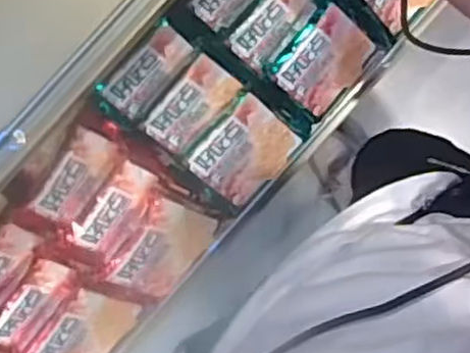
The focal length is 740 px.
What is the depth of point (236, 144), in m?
0.930
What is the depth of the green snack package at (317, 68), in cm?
94.6
